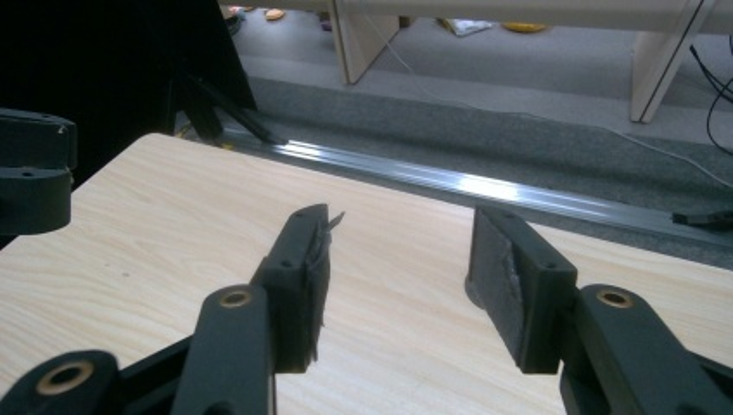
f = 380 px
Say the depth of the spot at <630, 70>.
Around 1.52 metres.
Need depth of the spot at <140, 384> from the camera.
It's roughly 0.06 metres from the lens.
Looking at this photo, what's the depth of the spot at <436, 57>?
Depth: 1.76 metres.
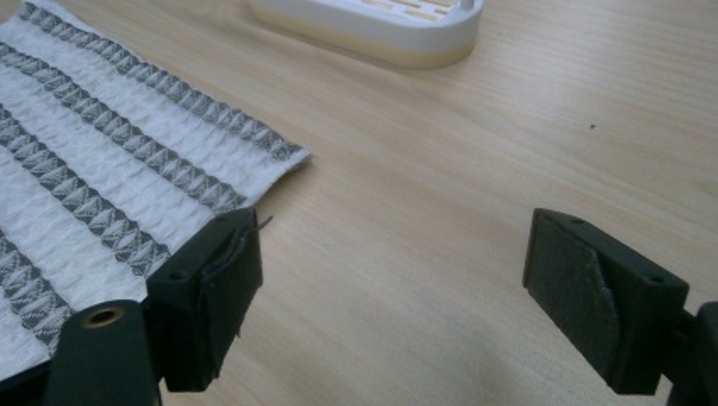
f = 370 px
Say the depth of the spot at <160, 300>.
Around 0.06 metres.
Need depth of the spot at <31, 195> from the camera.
It's roughly 0.18 metres from the lens.
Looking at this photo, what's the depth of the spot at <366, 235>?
Depth: 0.15 metres.
